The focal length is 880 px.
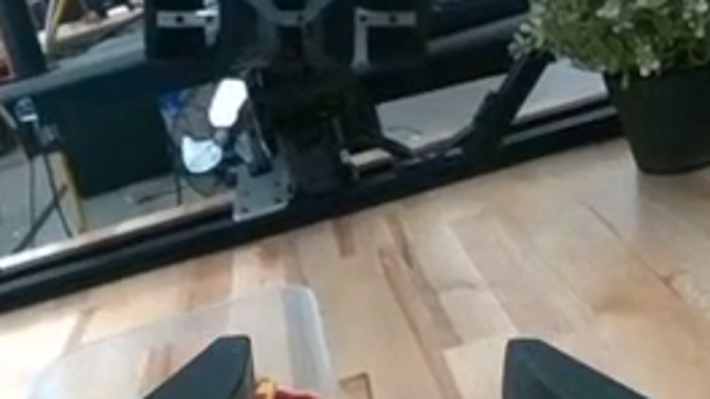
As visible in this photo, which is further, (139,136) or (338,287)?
(139,136)

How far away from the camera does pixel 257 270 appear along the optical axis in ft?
1.643

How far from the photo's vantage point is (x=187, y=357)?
431 millimetres

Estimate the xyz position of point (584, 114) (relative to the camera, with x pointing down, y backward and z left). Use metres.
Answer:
(-0.055, -0.586, -0.149)

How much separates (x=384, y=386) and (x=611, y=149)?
0.782 ft

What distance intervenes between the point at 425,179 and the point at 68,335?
24.0 centimetres

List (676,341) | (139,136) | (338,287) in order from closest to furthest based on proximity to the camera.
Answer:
(676,341)
(338,287)
(139,136)

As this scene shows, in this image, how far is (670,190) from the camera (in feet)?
1.532

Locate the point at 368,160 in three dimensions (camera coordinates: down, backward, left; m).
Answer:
(-0.027, -0.614, -0.008)

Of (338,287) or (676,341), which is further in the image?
(338,287)

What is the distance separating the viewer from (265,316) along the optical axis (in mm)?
448

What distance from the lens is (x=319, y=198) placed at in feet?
1.880

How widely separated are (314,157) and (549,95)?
0.173 meters

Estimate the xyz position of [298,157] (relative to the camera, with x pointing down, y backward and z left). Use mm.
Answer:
(-30, -634, 42)

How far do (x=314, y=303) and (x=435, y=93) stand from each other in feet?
0.988

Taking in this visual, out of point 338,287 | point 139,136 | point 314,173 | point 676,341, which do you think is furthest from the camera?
point 139,136

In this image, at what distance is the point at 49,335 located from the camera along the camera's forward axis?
491 millimetres

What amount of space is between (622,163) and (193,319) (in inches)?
10.18

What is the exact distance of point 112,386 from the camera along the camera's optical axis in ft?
1.376

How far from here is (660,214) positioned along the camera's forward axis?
449 mm

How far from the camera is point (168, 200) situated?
0.643 meters

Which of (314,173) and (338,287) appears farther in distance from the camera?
(314,173)

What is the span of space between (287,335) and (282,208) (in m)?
0.148
